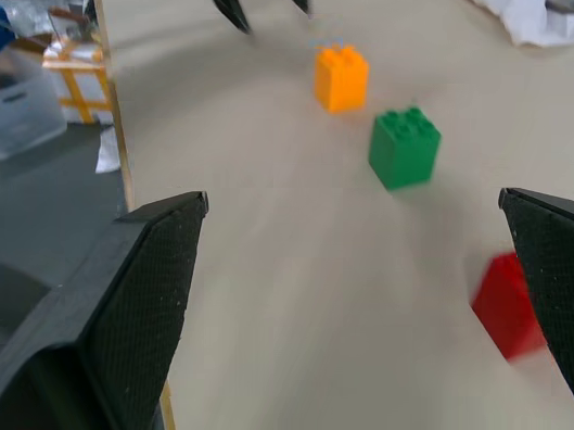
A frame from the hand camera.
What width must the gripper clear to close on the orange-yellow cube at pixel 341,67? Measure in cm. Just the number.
4.4
